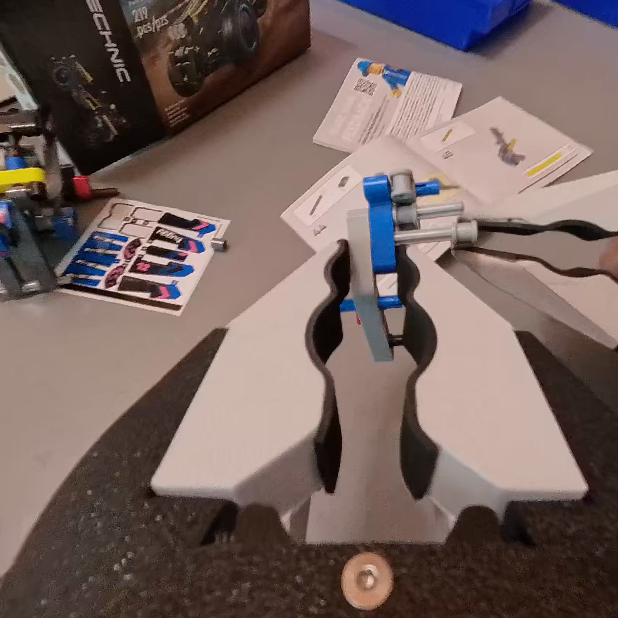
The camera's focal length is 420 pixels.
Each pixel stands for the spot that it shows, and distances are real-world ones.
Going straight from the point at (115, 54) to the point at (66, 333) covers 7.0 inches.
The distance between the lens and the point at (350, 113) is 14.1 inches.
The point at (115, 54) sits 11.1 inches from the camera.
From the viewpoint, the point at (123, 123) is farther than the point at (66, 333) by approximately 2.2 inches.
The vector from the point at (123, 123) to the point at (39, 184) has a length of 4.0 inches.
